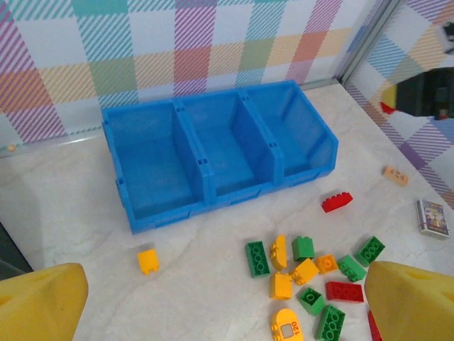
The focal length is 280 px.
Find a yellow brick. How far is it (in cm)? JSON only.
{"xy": [278, 251], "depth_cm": 53.3}
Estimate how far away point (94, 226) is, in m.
0.532
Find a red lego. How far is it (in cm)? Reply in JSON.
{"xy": [338, 290], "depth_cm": 52.4}
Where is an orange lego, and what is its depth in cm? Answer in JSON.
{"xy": [327, 264], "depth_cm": 55.1}
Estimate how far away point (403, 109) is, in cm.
40.0
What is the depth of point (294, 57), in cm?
78.1
